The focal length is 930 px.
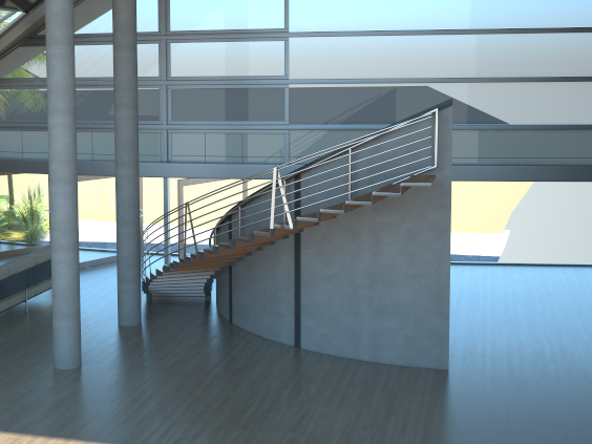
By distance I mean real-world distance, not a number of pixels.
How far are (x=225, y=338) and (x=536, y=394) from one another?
181 inches

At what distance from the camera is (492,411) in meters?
11.4

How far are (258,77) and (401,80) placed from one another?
2709 mm

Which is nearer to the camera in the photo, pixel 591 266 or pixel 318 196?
pixel 318 196

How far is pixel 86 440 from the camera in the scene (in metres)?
10.2

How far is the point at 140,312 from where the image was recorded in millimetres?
14940

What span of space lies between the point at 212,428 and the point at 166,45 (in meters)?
9.65

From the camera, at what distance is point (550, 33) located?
17.5 metres

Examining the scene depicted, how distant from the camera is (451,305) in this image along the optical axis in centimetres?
1645

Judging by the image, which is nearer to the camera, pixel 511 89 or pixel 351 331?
pixel 351 331

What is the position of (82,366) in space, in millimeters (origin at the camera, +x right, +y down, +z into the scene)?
(-2931, 1992, 12703)

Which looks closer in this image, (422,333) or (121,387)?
(121,387)

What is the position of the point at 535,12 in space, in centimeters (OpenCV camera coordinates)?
(441, -388, 1749)

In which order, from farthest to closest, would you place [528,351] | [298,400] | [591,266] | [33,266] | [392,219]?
[591,266] > [33,266] > [528,351] > [392,219] > [298,400]

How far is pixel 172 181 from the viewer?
35.8m

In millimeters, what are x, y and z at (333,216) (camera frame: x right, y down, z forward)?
(504, -76, 12912)

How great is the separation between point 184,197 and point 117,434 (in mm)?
8280

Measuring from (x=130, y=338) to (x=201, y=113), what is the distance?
225 inches

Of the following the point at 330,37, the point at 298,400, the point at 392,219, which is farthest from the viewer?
the point at 330,37

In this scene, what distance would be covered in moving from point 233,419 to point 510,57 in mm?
9780

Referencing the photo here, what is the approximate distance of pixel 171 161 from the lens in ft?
60.6

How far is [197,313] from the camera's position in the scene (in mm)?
15683

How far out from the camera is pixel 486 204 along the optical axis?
2950cm
